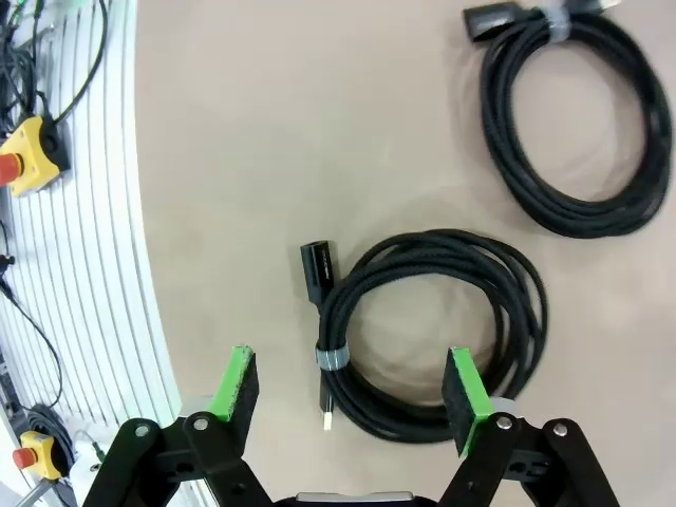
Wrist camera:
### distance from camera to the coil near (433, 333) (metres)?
0.206 meters

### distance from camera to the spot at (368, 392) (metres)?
0.207 meters

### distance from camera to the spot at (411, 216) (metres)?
0.192 meters

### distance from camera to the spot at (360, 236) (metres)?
0.199 meters

